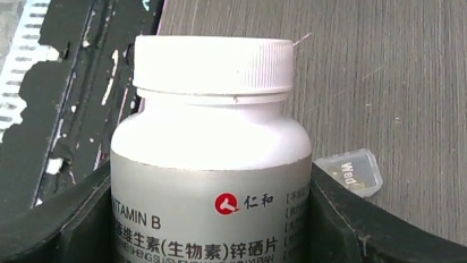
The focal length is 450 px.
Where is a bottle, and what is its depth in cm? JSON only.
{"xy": [212, 163], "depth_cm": 9.0}
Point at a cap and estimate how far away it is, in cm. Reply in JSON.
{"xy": [186, 66], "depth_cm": 9.3}
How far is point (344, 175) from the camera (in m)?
0.29
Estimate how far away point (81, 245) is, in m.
0.09
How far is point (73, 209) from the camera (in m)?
0.10
